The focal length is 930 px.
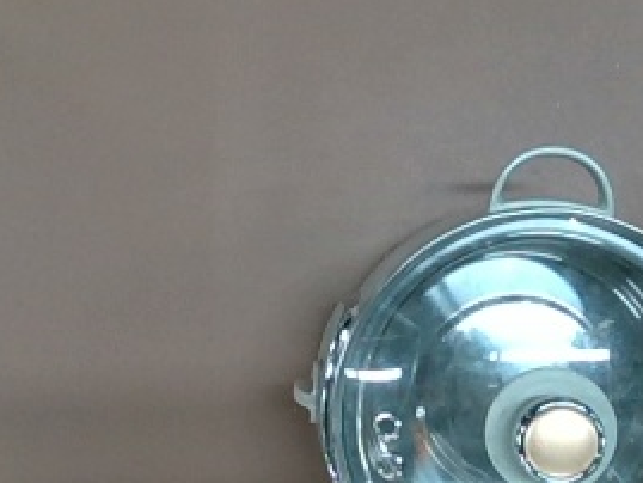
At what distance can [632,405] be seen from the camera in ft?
1.893

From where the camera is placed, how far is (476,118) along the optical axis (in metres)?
0.645

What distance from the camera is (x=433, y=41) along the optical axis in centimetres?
64.8

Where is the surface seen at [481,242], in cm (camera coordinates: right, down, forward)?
(9.1, 0.1, 52.3)

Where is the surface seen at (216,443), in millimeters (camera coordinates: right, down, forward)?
(-74, 143, 650)

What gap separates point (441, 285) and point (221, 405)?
182mm

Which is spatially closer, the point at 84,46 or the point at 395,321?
the point at 395,321

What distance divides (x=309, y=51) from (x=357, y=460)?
289 millimetres

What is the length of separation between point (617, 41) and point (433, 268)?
0.243m

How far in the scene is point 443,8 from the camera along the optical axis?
2.125ft

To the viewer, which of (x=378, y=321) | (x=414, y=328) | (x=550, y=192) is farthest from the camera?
(x=550, y=192)

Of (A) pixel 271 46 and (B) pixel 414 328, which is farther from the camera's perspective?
(A) pixel 271 46

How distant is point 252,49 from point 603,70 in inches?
9.62

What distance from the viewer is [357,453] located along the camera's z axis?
0.520 meters

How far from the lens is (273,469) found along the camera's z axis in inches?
25.48

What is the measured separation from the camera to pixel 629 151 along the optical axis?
638 mm

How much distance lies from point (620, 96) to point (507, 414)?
0.908 feet

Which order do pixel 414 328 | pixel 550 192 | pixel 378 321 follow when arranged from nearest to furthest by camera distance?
pixel 378 321, pixel 414 328, pixel 550 192

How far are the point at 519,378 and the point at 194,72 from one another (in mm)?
322

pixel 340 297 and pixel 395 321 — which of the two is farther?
pixel 340 297

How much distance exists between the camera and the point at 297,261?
0.650m

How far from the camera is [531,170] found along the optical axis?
642 millimetres

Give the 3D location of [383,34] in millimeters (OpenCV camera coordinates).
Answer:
(44, -143, 650)
